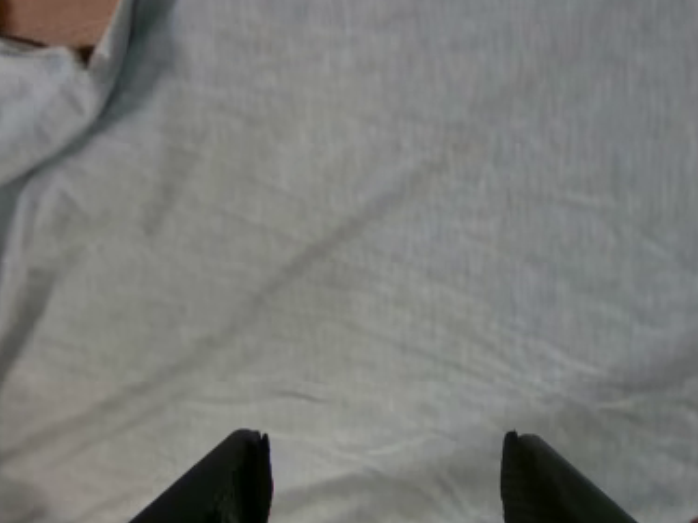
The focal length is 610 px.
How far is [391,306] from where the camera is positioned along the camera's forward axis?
0.788ft

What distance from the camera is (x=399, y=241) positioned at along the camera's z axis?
0.23 meters

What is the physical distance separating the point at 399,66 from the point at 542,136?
0.06 meters

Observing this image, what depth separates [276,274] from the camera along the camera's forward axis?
259mm

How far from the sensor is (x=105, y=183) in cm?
28.5

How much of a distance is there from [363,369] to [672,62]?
0.526ft

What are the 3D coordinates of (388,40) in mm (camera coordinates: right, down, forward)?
(14, -80, 214)

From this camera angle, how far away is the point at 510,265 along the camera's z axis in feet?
0.71

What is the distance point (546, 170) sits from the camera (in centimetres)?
20.3

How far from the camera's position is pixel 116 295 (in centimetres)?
29.9

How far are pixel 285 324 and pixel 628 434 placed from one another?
0.14 meters

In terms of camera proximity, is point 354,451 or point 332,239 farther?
point 354,451

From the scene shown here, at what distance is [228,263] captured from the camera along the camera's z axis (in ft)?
0.88

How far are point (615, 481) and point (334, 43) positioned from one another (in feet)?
0.63

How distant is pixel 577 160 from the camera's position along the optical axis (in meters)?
0.20

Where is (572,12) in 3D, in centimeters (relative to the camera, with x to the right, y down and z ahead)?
(7.2, -8.0, 18.7)

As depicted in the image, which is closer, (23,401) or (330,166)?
(330,166)

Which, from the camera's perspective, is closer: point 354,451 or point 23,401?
point 354,451

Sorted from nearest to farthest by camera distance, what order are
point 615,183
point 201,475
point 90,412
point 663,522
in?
point 201,475 < point 615,183 < point 663,522 < point 90,412

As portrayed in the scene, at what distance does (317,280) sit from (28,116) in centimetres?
16.5

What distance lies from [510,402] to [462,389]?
0.75 inches

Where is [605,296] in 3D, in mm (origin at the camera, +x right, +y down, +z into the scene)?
(90, 12, 206)

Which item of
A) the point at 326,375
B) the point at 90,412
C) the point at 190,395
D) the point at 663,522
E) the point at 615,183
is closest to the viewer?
the point at 615,183
